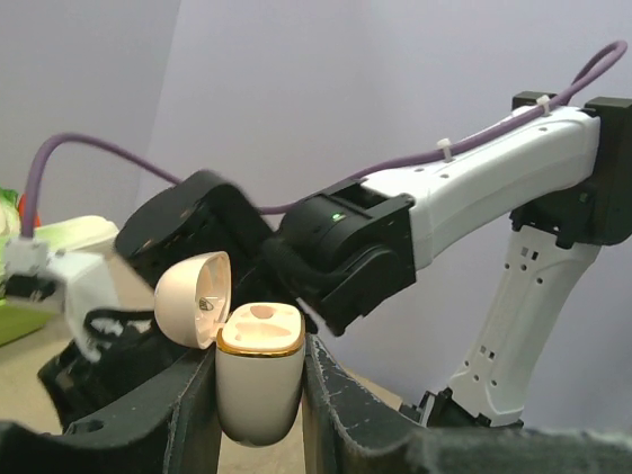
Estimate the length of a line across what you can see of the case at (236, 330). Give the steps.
Actual span ≈ 4.8 cm
Endpoints: (191, 258), (293, 421)
Apparent span = √((293 − 191)² + (421 − 258)²) = 192 px
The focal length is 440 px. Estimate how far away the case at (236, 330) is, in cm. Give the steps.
Depth = focal length × actual span / apparent span = 440 × 4.8 / 192 = 11.0 cm
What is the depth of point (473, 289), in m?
0.733
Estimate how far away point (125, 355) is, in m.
0.255
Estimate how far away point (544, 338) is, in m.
0.410
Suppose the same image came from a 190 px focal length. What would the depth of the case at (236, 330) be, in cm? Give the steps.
Depth = focal length × actual span / apparent span = 190 × 4.8 / 192 = 4.8 cm
